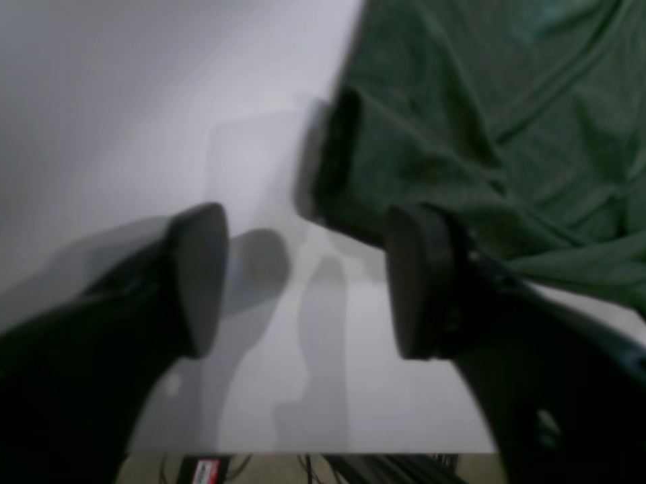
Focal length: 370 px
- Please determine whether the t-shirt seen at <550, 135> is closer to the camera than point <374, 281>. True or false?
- False
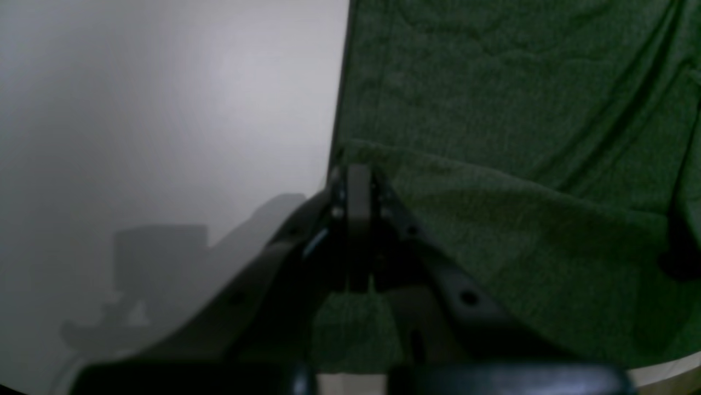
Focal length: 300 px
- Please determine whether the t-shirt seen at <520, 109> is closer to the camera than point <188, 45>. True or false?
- False
